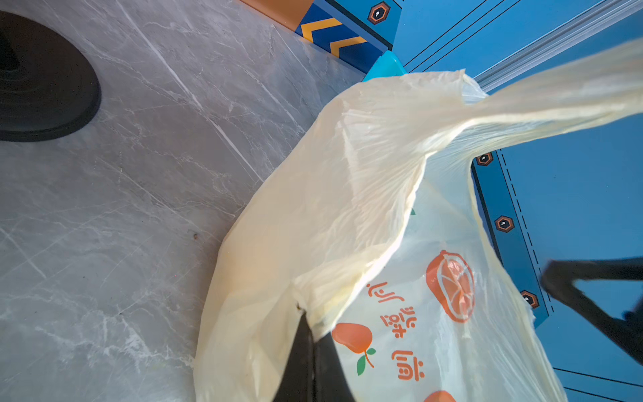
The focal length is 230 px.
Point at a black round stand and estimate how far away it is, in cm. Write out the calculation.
Location: (50, 88)
Edges: (50, 29), (50, 139)
Size in pixels = 139 - 29 = 110 px
Actual size ≈ 10.6 cm
Depth = focal length · actual size / size in pixels = 230 · 10.6 / 110 = 22.2 cm
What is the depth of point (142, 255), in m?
0.234
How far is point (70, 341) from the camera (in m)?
0.192
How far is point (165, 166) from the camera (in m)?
0.267
